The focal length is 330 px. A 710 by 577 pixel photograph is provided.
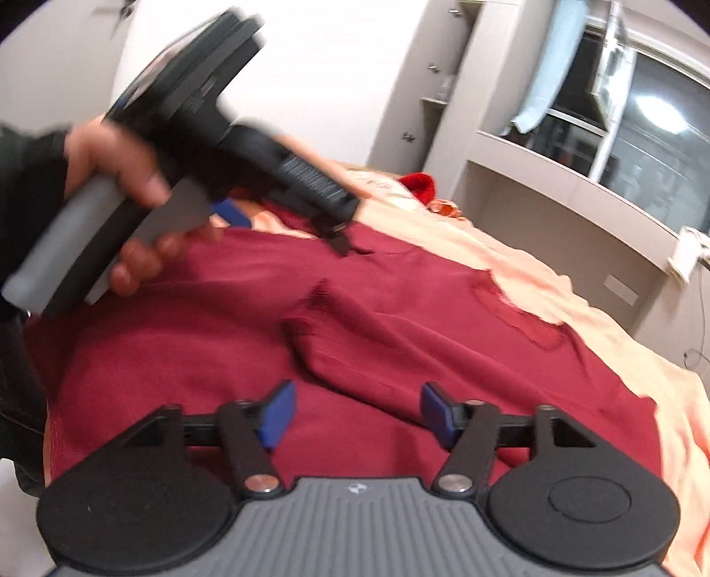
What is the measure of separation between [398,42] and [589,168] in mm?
1508

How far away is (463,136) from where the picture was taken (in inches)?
65.20

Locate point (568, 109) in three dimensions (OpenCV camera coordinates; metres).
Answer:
(1.466, -1.423, 1.669)

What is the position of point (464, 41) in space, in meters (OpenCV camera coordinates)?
(0.723, -1.895, 1.650)

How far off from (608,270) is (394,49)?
1860mm

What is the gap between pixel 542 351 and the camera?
282 mm

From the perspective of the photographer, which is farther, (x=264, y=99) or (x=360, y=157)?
(x=360, y=157)

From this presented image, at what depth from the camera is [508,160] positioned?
4.958 feet

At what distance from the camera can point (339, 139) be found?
1.709 meters

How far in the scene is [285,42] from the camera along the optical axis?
3.832 feet

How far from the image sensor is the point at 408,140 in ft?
6.506

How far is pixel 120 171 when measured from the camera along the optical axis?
10.8 centimetres

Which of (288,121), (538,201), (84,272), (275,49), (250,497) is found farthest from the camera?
(538,201)

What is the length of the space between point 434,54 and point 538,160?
102.2 cm

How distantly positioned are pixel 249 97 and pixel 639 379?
1.735 metres

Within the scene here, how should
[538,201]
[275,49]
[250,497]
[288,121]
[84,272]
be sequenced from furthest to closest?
[538,201]
[288,121]
[275,49]
[84,272]
[250,497]

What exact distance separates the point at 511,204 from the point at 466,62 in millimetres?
1004

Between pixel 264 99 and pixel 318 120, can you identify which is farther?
pixel 318 120

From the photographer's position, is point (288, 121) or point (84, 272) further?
point (288, 121)

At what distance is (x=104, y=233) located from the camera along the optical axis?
12.0 centimetres

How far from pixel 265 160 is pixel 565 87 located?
101.19 inches

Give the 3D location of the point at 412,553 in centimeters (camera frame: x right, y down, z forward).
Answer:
(0.9, 4.2, 4.5)

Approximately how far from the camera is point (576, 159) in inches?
69.84
